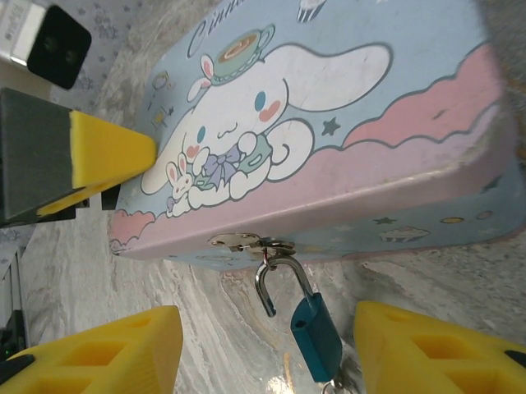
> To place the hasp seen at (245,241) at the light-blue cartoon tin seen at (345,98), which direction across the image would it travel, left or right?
Right.
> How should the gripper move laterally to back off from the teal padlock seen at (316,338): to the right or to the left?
Left.
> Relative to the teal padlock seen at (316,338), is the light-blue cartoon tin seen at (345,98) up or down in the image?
Up.
